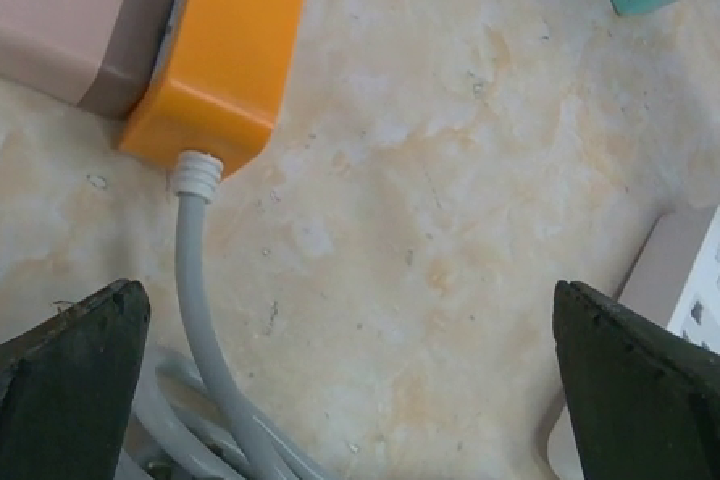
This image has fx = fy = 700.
Which of the orange power strip at column 205, row 110 and the white power strip at column 694, row 286 is closer to the fingertips of the robot arm?
the orange power strip
